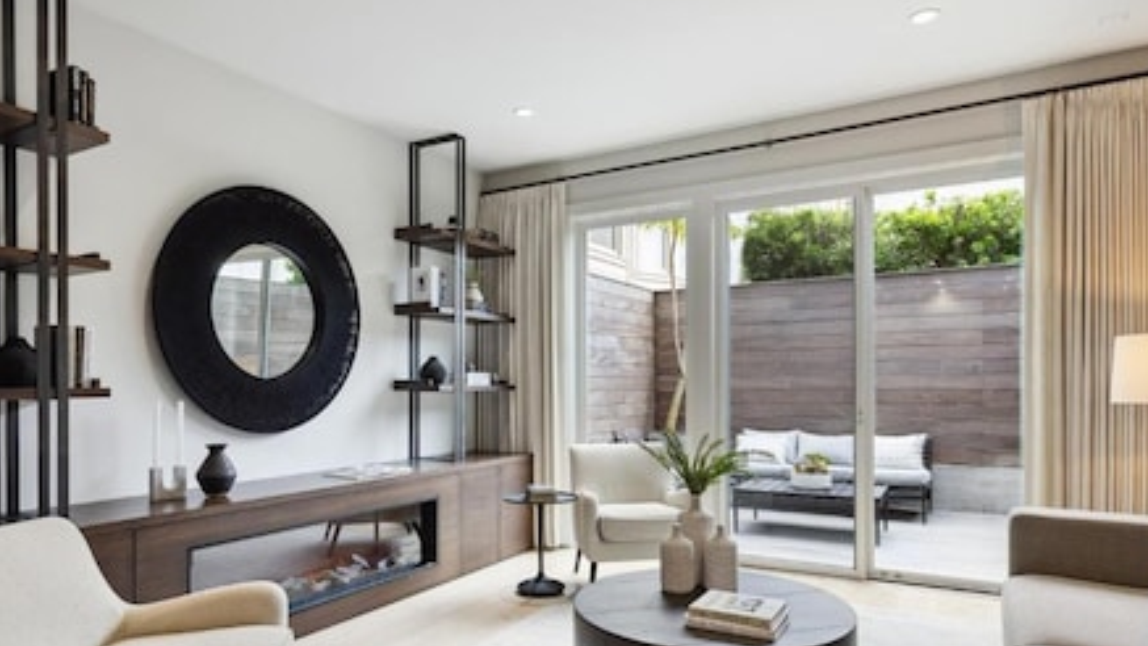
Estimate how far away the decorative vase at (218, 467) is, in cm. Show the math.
Opposite edges: (216, 442), (216, 498)
True size: about 24.8 cm
Size in the image = 498 - 442 = 56 px
Focal length: about 760 px
Distance = focal length * true size / size in the image = 760 * 24.8 / 56 = 336.6 cm
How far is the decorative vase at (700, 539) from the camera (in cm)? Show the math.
Opposite edges: (687, 495), (710, 575)
True size: about 30.7 cm
Size in the image = sqrt((710 - 687)^2 + (575 - 495)^2) = 83 px
Distance = focal length * true size / size in the image = 760 * 30.7 / 83 = 281.1 cm
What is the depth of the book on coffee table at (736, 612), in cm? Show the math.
Opposite edges: (687, 608), (785, 622)
True size: about 30.0 cm
Size in the image = sqrt((785 - 687)^2 + (622 - 608)^2) = 99 px
Distance = focal length * true size / size in the image = 760 * 30.0 / 99 = 230.3 cm
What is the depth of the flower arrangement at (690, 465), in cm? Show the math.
Opposite edges: (638, 444), (742, 468)
True size: about 39.1 cm
Size in the image = sqrt((742 - 638)^2 + (468 - 444)^2) = 107 px
Distance = focal length * true size / size in the image = 760 * 39.1 / 107 = 277.7 cm
